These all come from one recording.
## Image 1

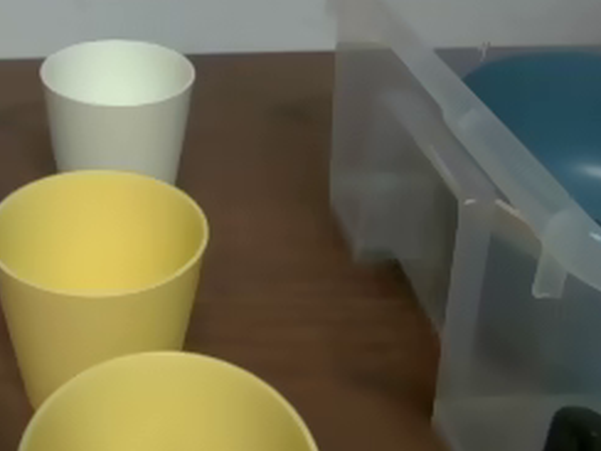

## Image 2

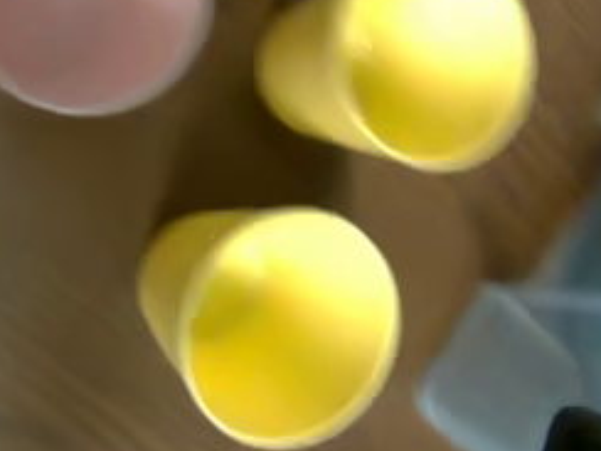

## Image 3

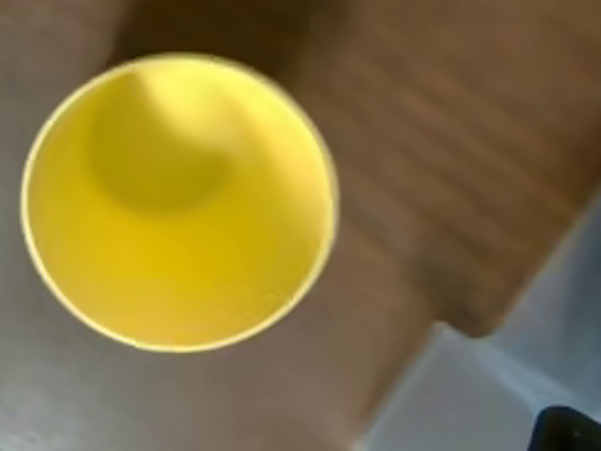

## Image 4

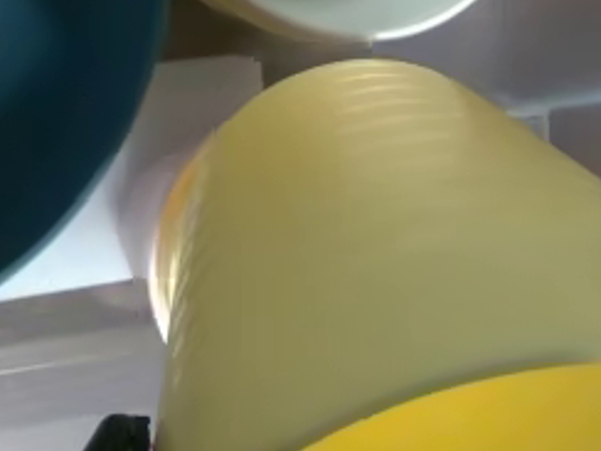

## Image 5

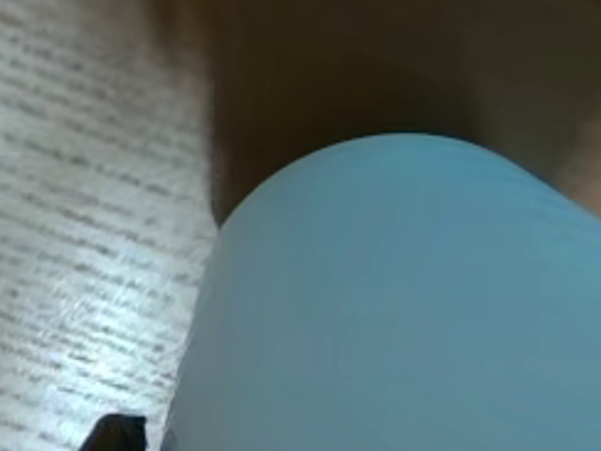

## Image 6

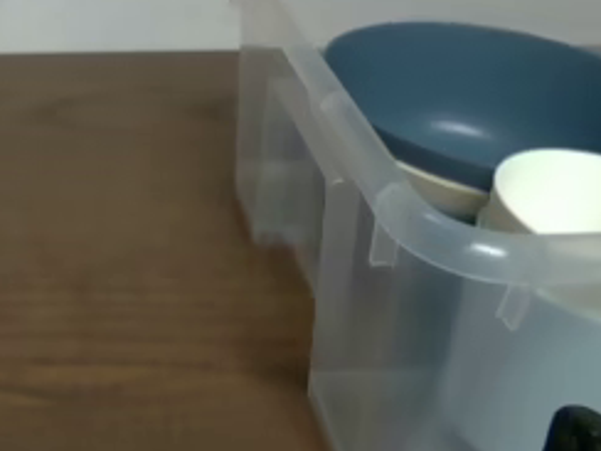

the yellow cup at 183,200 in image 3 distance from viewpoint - 27.7 cm
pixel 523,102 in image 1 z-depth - 41.1 cm
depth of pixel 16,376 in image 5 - 14.6 cm
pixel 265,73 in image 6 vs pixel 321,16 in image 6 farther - pixel 321,16 in image 6
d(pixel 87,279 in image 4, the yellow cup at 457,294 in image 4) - 20.2 cm
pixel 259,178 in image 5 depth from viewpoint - 13.3 cm
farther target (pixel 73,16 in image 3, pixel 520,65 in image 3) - pixel 520,65 in image 3
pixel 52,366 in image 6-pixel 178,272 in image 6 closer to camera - pixel 52,366 in image 6
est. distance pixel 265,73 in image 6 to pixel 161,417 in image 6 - 15.7 cm
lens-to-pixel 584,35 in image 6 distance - 49.9 cm
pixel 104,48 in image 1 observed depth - 39.4 cm
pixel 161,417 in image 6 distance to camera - 32.1 cm
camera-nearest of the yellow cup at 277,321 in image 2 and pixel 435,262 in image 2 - the yellow cup at 277,321 in image 2
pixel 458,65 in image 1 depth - 43.6 cm
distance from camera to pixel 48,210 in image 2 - 30.2 cm
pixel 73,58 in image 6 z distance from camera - 58.6 cm
